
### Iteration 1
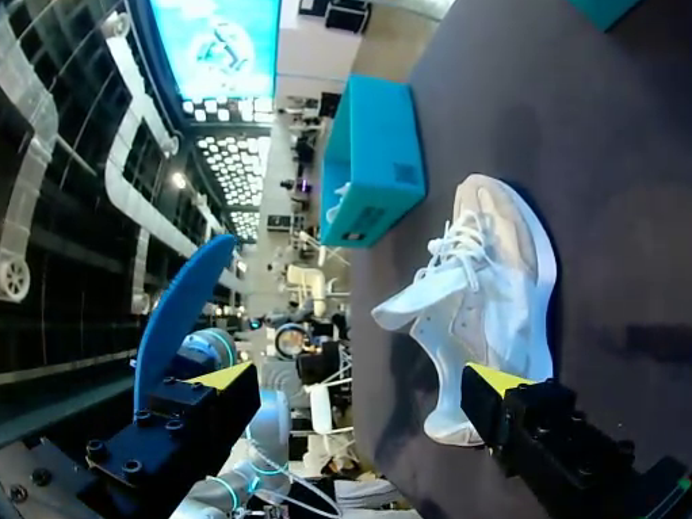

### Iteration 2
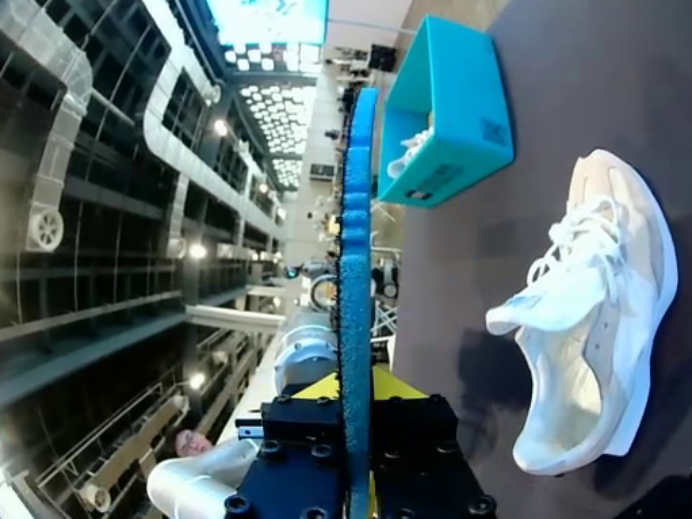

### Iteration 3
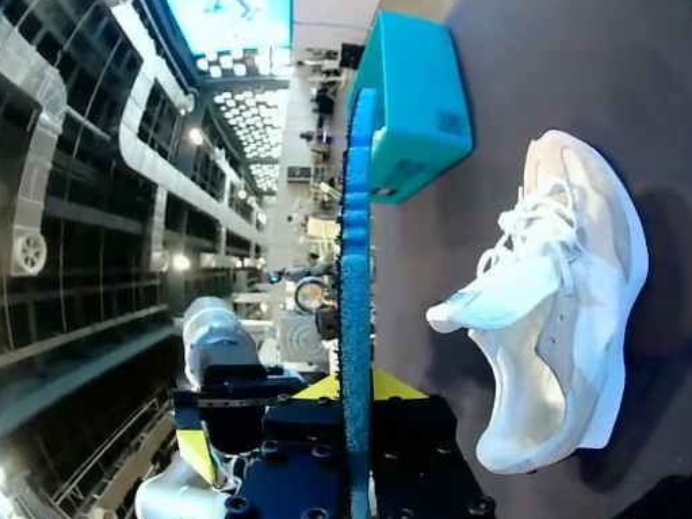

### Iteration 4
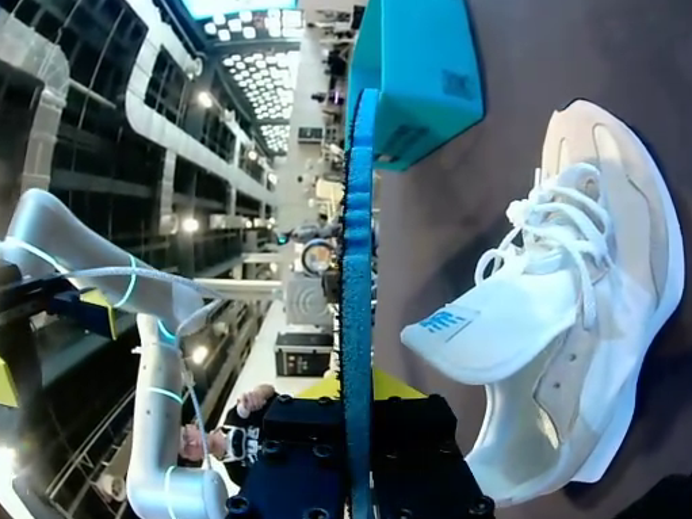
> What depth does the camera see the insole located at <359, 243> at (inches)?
It's about 2.3 inches away.
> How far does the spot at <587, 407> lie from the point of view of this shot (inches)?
The spot at <587, 407> sits about 3.4 inches away.
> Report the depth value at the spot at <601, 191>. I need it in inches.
The spot at <601, 191> sits about 4.0 inches away.
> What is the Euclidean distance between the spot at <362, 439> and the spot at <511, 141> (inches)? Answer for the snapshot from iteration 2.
My estimate is 17.9 inches.
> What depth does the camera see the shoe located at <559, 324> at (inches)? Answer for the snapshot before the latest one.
It's about 5.1 inches away.
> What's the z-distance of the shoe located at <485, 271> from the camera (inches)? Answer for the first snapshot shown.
Somewhere near 9.0 inches.
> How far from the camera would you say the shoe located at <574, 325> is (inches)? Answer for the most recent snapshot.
Its depth is about 3.7 inches.
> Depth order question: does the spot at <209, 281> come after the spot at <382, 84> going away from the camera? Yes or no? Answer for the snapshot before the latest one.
yes
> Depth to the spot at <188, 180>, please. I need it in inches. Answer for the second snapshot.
Looks like 222.1 inches.
